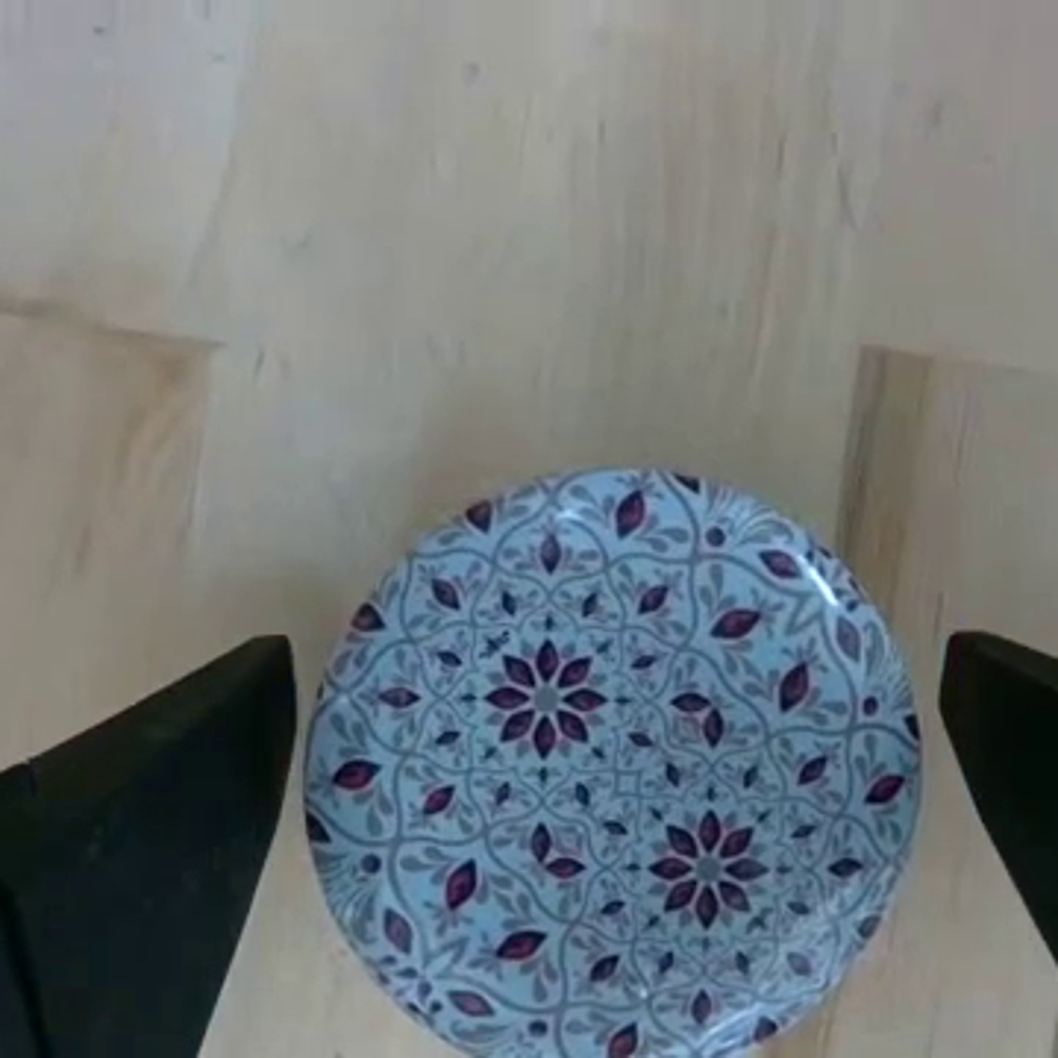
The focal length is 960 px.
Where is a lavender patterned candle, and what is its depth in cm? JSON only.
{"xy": [618, 747], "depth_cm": 8.9}
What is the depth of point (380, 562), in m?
0.13
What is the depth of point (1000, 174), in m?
0.14
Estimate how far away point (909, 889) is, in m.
0.14
